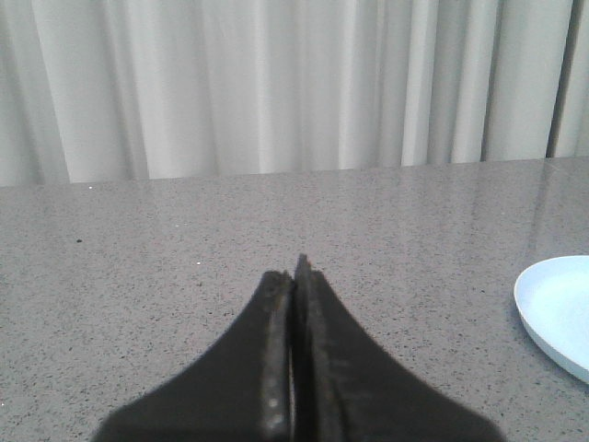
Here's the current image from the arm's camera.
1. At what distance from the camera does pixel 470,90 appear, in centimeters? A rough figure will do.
The camera is 73 centimeters from pixel 470,90.
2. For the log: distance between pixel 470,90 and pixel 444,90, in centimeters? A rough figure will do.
That's roughly 4 centimeters.
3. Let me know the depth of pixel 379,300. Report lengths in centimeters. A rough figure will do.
I'd estimate 42 centimeters.
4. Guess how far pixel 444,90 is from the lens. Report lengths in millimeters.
It's roughly 742 millimeters from the lens.
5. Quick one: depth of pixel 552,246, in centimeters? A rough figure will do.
About 50 centimeters.
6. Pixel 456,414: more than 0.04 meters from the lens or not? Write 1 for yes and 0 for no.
1
